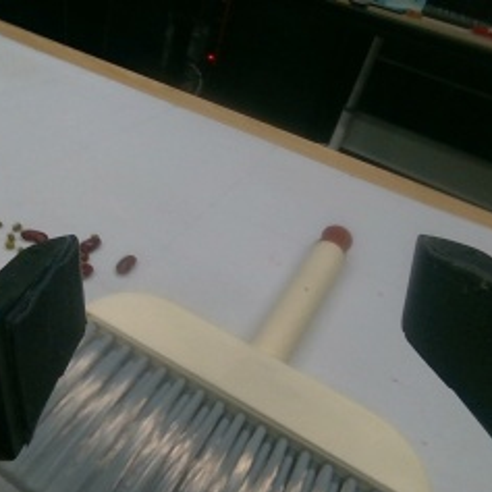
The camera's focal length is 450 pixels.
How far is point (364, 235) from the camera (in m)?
0.358
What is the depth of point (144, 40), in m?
1.664
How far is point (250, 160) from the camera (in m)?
0.420
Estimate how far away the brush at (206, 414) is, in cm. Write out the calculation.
Real span ≈ 13.8 cm
Opposite edges: (6, 477), (317, 380)
Span in pixels = √((317 - 6)² + (477 - 380)²) = 326 px
Distance = focal length · real span / span in pixels = 450 · 13.8 / 326 = 19.0 cm
